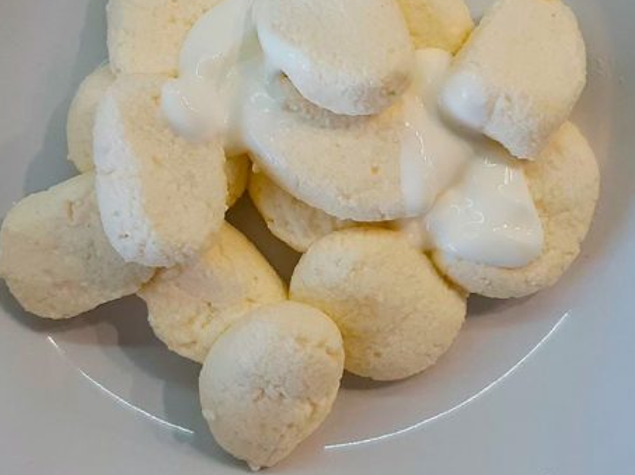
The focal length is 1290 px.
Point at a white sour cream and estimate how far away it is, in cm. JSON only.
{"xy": [429, 135], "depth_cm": 27.8}
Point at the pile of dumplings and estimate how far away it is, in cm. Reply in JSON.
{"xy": [307, 167], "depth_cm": 27.0}
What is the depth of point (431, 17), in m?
0.283
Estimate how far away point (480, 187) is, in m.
0.280
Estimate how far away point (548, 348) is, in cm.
29.3
